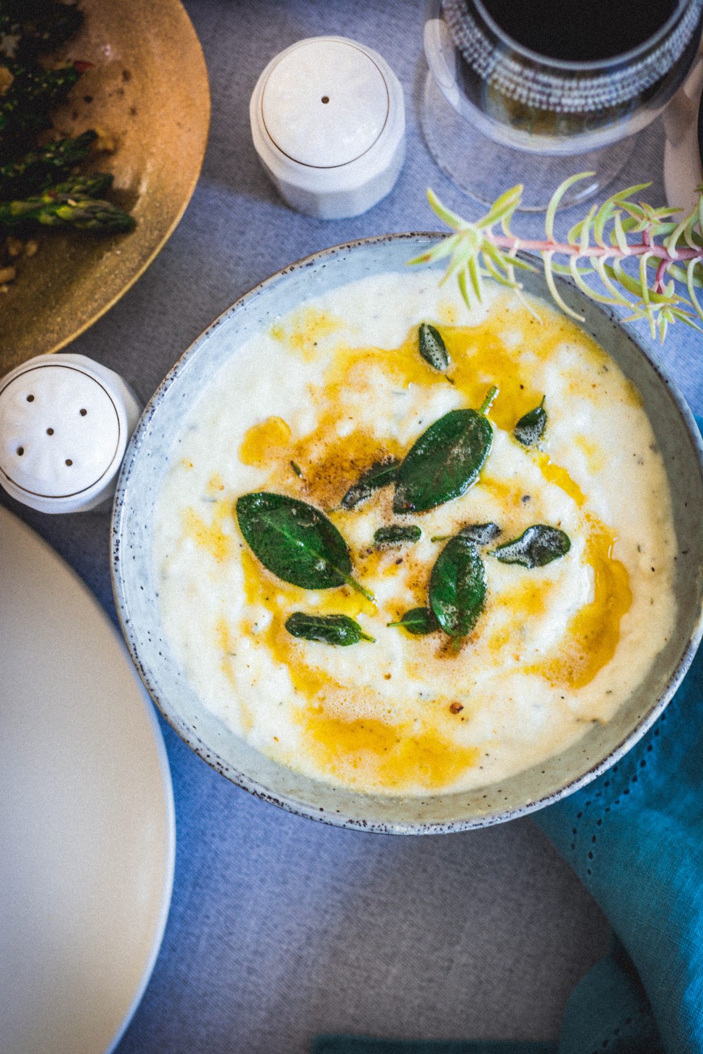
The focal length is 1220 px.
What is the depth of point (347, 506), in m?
0.372
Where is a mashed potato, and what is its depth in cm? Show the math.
Position in the image: (361, 423)
Edges: (158, 579), (668, 499)
Size in pixels = √((668 - 158)² + (579 - 499)²) = 516 px
Physical size ≈ 15.7 cm
Depth = focal length × physical size / size in pixels = 1220 × 15.7 / 516 = 37.1 cm
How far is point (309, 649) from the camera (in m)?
0.374
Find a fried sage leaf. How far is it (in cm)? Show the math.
Position in the image: (295, 541)
Edges: (237, 499), (372, 599)
Size in pixels = √((372 - 237)² + (599 - 499)²) = 168 px
Physical size ≈ 5.1 cm
Depth = focal length × physical size / size in pixels = 1220 × 5.1 / 168 = 37.0 cm
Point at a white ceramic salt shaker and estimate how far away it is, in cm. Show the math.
Position in the image: (329, 126)
Edges: (316, 37), (341, 218)
Size in pixels = √((341 - 316)² + (218 - 37)²) = 183 px
Physical size ≈ 5.6 cm
Depth = focal length × physical size / size in pixels = 1220 × 5.6 / 183 = 37.3 cm
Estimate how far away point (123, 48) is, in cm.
40.3
